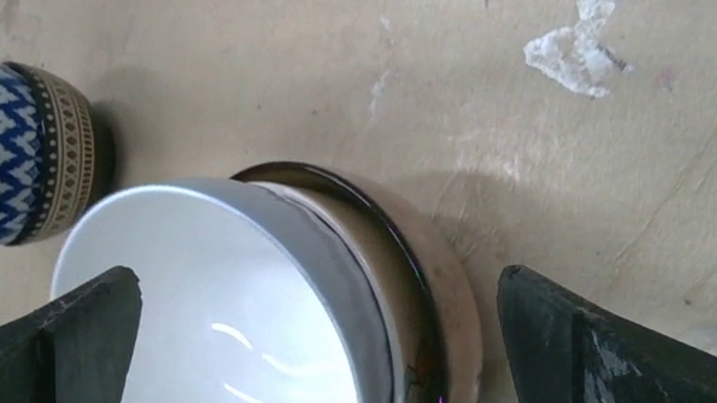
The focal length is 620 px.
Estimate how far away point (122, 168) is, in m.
0.395
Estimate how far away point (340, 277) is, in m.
0.160
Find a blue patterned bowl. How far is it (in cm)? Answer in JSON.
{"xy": [6, 192], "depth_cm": 32.6}
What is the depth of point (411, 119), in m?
0.249
